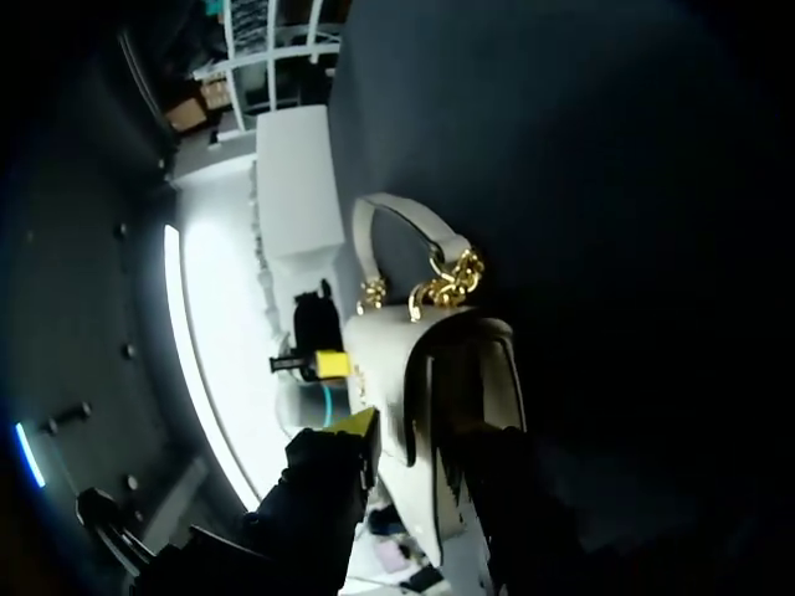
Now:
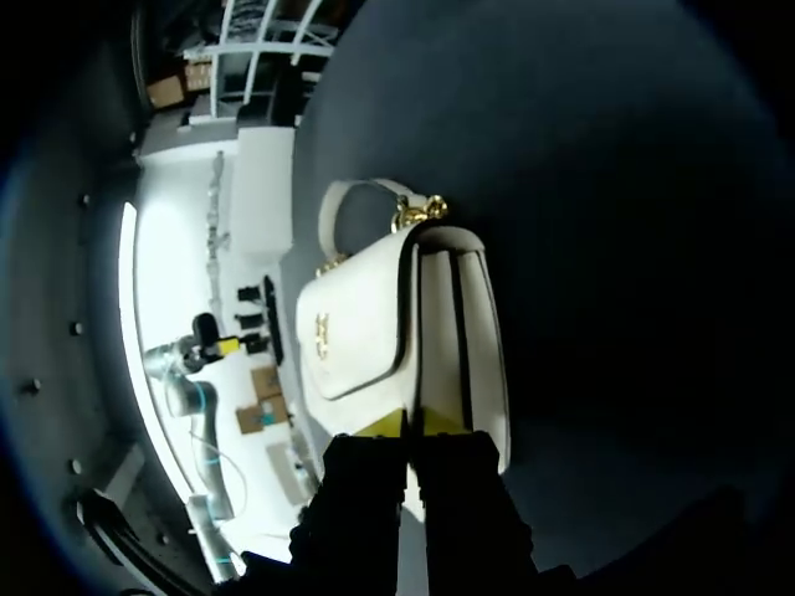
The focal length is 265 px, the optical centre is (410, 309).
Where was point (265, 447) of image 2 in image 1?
hidden
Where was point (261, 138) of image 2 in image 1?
[287, 119]
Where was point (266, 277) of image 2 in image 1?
[323, 280]
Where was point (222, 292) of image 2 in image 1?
[278, 301]
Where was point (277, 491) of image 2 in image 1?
hidden
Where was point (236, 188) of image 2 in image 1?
[263, 180]
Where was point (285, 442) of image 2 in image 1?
hidden
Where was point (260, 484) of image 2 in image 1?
hidden
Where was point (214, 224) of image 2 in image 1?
[259, 233]
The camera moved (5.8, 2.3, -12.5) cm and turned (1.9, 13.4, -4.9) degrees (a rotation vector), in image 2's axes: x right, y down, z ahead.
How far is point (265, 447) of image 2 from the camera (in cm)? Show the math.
In image 1: hidden, so can't triangulate
Depth by eye: about 227.7 cm
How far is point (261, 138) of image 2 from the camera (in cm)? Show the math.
In image 1: (287, 119)
Lens distortion: too large to triangulate
Depth by eye: about 44.6 cm
